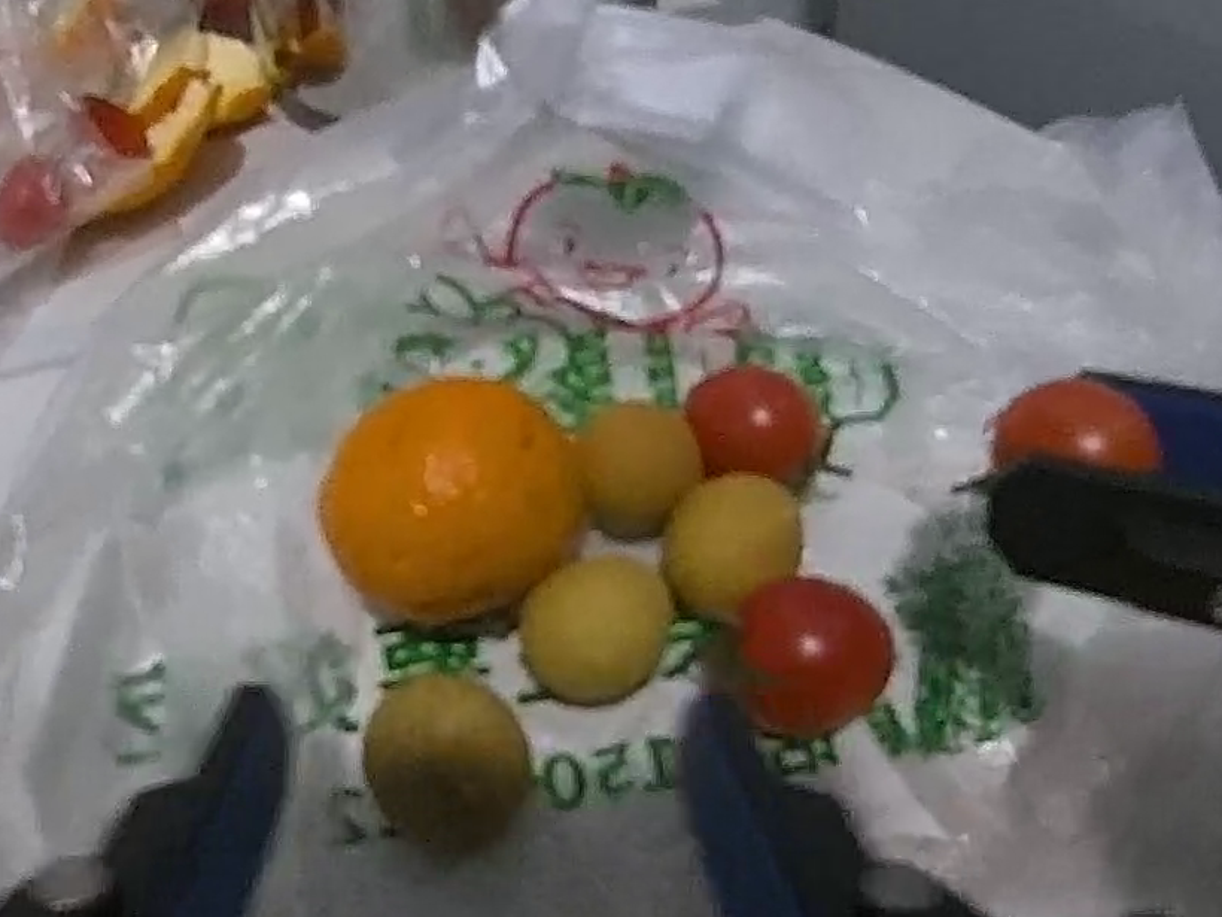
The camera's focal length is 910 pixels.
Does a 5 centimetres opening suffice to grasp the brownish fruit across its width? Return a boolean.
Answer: True
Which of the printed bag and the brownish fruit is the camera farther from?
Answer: The printed bag
